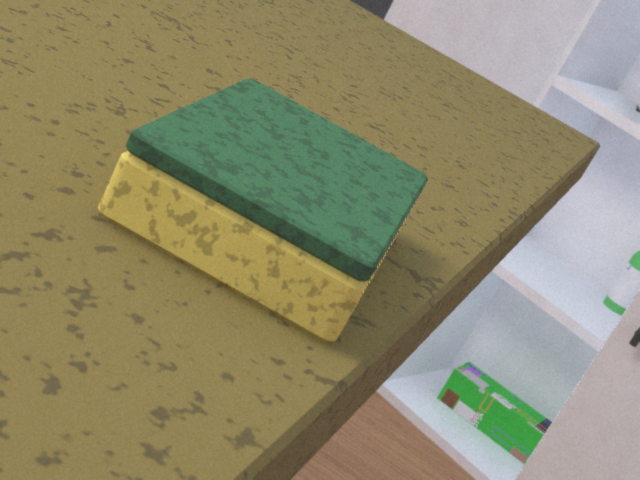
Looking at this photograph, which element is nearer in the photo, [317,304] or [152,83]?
[317,304]

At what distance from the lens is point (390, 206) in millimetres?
326

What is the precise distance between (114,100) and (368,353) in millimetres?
141

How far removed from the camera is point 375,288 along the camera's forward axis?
13.30 inches

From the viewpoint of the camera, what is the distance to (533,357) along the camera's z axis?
6.686 ft

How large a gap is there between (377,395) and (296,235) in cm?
168.4

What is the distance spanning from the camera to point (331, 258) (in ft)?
0.91

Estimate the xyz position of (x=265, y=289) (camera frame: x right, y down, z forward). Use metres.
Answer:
(-0.014, 0.013, 0.284)

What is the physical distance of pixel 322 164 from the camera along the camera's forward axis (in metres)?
0.33

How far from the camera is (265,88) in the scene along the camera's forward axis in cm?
37.9

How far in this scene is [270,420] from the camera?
0.24m

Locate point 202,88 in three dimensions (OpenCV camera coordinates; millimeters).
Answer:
(-46, -60, 441)

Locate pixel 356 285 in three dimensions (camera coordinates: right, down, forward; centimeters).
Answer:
(0.9, 1.1, 28.0)

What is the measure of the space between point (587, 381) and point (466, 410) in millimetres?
412

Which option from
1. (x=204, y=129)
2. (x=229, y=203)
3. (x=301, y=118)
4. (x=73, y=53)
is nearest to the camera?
(x=229, y=203)

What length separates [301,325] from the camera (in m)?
0.28

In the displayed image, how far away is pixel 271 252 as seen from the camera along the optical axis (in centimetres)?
28.1

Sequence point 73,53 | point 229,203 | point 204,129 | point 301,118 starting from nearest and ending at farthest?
point 229,203 < point 204,129 < point 301,118 < point 73,53

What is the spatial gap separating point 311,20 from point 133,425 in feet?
1.64

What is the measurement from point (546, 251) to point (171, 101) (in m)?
1.67

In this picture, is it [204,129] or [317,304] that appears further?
[204,129]

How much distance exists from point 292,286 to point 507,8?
144.8 cm

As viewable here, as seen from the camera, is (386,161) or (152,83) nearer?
(386,161)
